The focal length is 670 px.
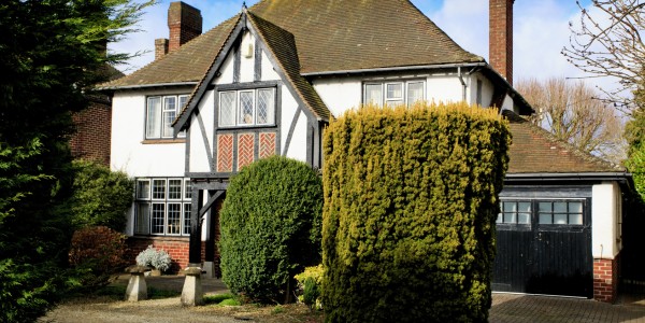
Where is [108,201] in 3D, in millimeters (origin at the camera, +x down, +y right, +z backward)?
(1188, -6318, -19750)

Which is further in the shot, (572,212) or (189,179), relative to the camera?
(189,179)

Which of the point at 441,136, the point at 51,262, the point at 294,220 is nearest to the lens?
the point at 51,262

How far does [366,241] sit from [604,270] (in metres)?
8.28

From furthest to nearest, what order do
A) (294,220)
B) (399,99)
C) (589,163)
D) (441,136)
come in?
(399,99) > (589,163) > (294,220) > (441,136)

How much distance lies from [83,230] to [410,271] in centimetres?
946

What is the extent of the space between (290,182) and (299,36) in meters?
8.80

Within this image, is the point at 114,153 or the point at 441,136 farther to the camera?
the point at 114,153

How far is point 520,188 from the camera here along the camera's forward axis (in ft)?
52.1

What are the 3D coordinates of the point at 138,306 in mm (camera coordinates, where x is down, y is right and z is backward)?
(2804, -3575, -13000)

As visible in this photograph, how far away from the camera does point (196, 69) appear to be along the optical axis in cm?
2030

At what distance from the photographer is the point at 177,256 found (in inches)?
780

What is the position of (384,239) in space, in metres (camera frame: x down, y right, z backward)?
(1.03, 0.82, -8.86)

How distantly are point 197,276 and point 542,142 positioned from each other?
29.8 feet

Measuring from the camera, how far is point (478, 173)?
28.8 feet

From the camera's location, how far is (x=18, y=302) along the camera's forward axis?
20.1 ft

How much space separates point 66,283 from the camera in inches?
260

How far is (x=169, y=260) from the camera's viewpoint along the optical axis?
19656 millimetres

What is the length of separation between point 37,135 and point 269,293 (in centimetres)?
711

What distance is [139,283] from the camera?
13.8 meters

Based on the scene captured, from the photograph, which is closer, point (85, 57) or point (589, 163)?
point (85, 57)

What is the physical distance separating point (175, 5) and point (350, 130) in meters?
15.7

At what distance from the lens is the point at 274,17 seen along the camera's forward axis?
22.1 metres
